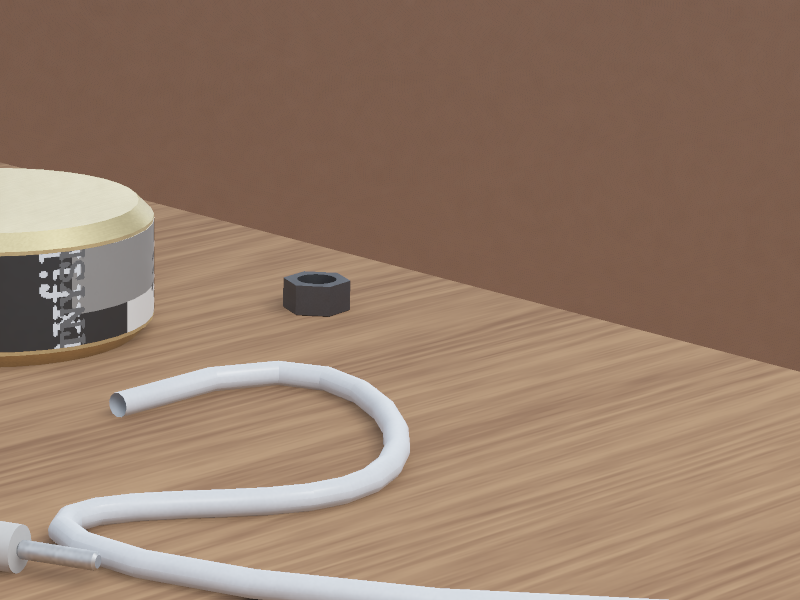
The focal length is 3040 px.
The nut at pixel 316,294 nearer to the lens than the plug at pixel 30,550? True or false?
false
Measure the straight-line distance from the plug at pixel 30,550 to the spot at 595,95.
The actual distance between the plug at pixel 30,550 and the spot at 595,95 is close to 389.3 centimeters.
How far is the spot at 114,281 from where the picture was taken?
The distance from the camera to the spot at 114,281 is 77.8 centimeters.
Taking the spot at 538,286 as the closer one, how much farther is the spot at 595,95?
The camera's distance to the spot at 595,95 is greater than its distance to the spot at 538,286 by 110.4 centimeters.
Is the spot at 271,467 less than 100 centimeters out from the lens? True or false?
true
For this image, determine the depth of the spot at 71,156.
The camera sees the spot at 71,156 at a depth of 398.6 centimeters.
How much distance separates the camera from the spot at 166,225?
The spot at 166,225 appears at a camera distance of 92.4 centimeters.
